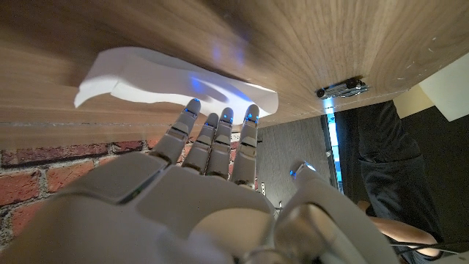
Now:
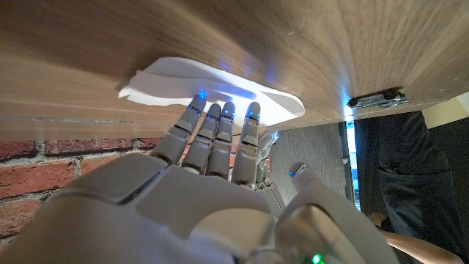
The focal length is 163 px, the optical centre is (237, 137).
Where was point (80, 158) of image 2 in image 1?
[46, 167]
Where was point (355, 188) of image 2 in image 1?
[339, 179]
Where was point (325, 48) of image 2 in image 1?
[269, 33]
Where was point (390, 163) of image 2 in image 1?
[369, 152]
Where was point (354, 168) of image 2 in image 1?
[337, 160]
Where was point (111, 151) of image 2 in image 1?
[82, 158]
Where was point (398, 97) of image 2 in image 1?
[358, 86]
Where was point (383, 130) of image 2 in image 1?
[360, 122]
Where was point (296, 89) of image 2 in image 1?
[259, 80]
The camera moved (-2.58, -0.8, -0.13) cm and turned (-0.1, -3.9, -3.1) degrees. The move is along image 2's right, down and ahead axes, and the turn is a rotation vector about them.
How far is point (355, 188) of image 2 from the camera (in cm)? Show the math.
In image 1: (339, 179)
Lens distortion: small
Corrected for the turn = (339, 179) rotated by (0.1, 3.9, 3.1) degrees = (353, 187)
Parallax in x = 353 - 355 = -2 px, too small to triangulate
Depth ≈ 166.0 cm
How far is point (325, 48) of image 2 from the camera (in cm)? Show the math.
In image 1: (269, 33)
Lens distortion: small, but non-square pixels can throw off triangulation
Depth ≈ 10.6 cm
